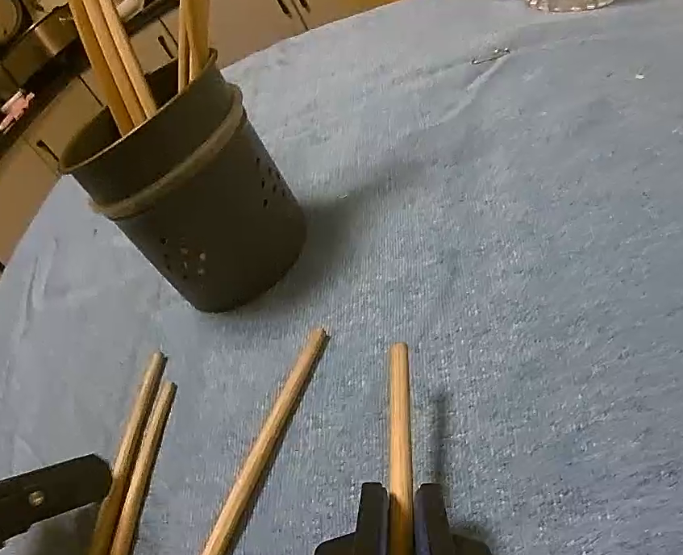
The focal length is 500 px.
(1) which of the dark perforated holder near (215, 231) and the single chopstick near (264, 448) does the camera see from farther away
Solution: Ranking the dark perforated holder near (215, 231) and the single chopstick near (264, 448) by depth, the farther comes out as the dark perforated holder.
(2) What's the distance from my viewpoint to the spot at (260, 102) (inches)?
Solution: The spot at (260, 102) has a depth from the camera of 15.1 in.
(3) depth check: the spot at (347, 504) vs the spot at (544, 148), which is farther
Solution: Ranking the spot at (347, 504) and the spot at (544, 148) by depth, the farther comes out as the spot at (544, 148).
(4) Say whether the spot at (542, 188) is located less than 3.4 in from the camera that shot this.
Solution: nope
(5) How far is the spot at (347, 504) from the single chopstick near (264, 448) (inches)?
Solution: The real-world distance between the spot at (347, 504) and the single chopstick near (264, 448) is approximately 1.5 in.
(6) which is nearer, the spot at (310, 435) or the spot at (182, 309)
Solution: For the spot at (310, 435) versus the spot at (182, 309), closer to the camera is the spot at (310, 435).
